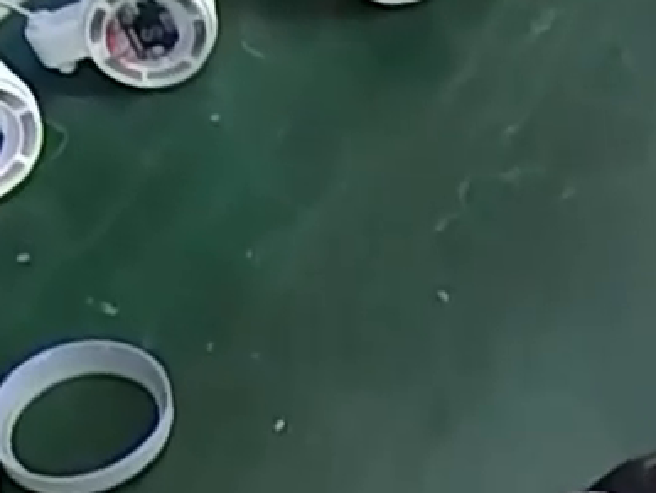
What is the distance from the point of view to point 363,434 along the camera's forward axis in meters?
0.40

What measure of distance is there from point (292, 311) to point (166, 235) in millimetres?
68

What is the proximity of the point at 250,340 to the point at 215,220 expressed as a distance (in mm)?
66

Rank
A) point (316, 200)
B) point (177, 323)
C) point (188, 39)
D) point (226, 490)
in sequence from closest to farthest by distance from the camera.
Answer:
point (226, 490) < point (177, 323) < point (316, 200) < point (188, 39)

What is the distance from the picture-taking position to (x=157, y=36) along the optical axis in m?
0.55

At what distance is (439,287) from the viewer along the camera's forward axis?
44.8 cm

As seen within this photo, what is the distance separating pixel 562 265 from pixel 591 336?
37 mm

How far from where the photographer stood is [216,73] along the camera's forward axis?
57.2cm

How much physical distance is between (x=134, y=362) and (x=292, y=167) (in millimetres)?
121

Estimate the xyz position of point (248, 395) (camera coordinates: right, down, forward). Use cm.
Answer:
(-2.7, 5.1, 41.7)

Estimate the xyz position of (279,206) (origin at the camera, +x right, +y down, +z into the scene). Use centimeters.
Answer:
(-1.9, -1.6, 48.6)

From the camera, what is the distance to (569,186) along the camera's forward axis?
49.2 cm

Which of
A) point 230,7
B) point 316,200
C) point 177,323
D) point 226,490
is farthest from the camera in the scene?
point 230,7

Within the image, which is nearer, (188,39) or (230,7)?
(188,39)

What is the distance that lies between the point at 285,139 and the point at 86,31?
0.10 meters

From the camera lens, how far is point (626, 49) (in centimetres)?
57.9

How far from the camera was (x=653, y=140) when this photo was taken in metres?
0.52

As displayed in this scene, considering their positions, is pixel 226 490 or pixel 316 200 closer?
pixel 226 490

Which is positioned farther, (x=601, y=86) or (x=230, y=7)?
(x=230, y=7)

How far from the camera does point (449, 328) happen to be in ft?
1.44

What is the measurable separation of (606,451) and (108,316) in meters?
0.18

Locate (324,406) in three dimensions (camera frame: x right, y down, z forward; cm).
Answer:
(-0.1, 5.4, 41.3)

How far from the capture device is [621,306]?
445 mm
